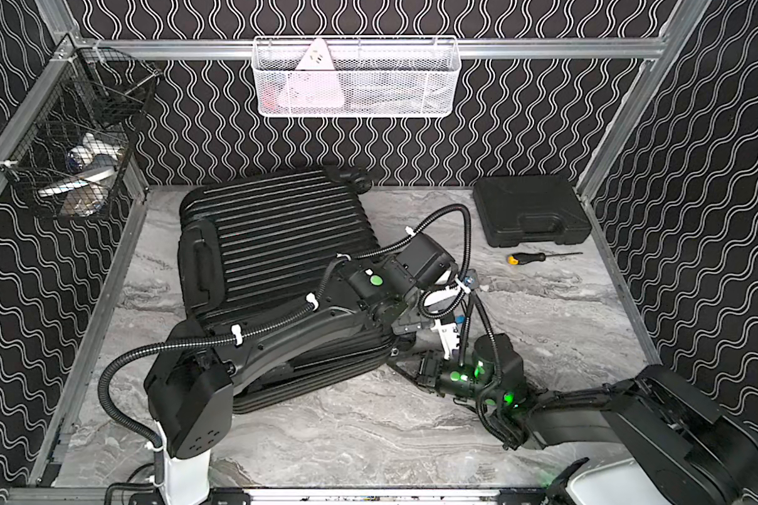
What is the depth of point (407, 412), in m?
0.87
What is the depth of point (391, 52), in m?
0.93
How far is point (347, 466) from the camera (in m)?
0.81
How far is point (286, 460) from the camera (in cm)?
81.7
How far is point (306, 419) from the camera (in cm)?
86.2
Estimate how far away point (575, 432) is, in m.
0.59
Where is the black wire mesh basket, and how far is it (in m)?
(66, 155), 0.853 m
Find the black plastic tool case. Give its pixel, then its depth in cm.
(541, 208), 109.8 cm
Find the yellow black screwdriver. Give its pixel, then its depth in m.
(517, 259), 1.063 m
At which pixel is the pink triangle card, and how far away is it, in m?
(315, 83), 0.875 m
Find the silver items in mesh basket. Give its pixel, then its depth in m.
(92, 163), 0.876 m
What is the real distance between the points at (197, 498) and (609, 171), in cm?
115.2
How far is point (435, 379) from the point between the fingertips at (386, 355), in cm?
10.8
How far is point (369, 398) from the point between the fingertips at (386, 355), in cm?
11.1
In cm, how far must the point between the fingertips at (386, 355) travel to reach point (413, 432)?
15.3
